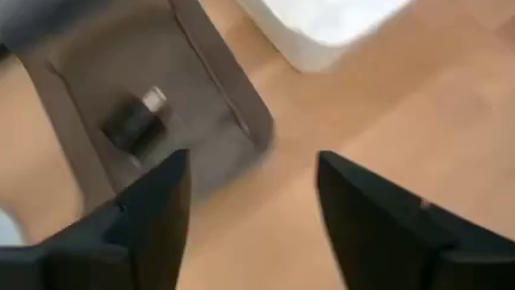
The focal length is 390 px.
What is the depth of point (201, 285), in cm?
29.3
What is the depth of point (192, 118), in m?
0.333
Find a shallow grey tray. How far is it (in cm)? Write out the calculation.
Pixel: (113, 36)
Endpoints: (54, 127), (224, 44)
Apparent size = √((224 - 54)² + (127 - 44)²) = 189 px
Real size ≈ 16.5 cm
Distance = focal length × real size / apparent size = 390 × 16.5 / 189 = 34.0 cm
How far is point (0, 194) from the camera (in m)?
0.322
